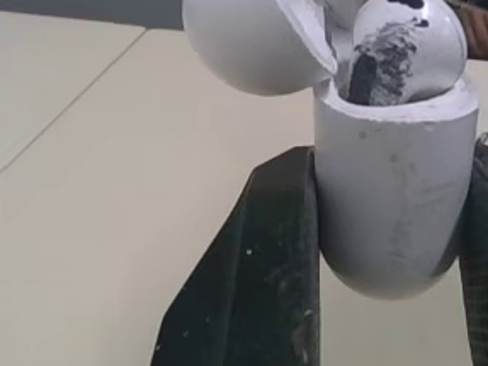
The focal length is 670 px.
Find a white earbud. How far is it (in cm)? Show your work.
Pixel: (408, 58)
Edges: (354, 45), (466, 45)
Size in pixels = 466 - 354 = 112 px
Physical size: about 1.3 cm
Distance from the camera = focal length * physical size / size in pixels = 670 * 1.3 / 112 = 7.8 cm
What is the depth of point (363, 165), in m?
0.08
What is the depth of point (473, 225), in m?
0.08
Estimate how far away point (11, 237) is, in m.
0.29
